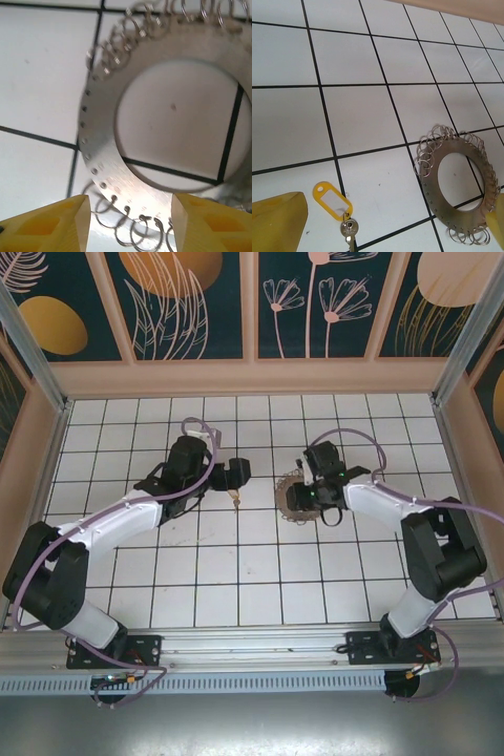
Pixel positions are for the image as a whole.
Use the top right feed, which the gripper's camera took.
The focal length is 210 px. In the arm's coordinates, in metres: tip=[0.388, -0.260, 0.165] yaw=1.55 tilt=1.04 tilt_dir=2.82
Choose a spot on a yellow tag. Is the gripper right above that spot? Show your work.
Yellow tag: pixel (332, 195)
Spot straight below the gripper: (335, 224)
Offset right in the image: about -0.009 m
Offset up in the image: about 0.029 m
Image right, in the arm's axes = (cos(yaw), sin(yaw)) = (cos(1.55), sin(1.55)) = (0.021, 1.000)
Image up, in the arm's axes = (-sin(yaw), cos(yaw)) = (-1.000, 0.021)
Move = offset right * image right + offset up * image up = -0.009 * (0.021, 1.000) + 0.029 * (-1.000, 0.021) = (-0.029, -0.008) m
Target = tip + move = (0.388, -0.260) + (-0.029, -0.008) = (0.359, -0.268) m
Length of the move = sqrt((-0.029)^2 + (-0.008)^2) = 0.030 m
Lined up (within 0.02 m)? 0.030 >= 0.02, so no
